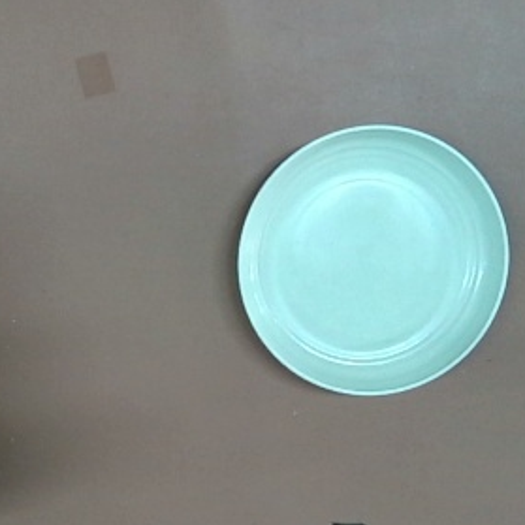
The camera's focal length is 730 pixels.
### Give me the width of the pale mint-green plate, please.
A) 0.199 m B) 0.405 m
A)

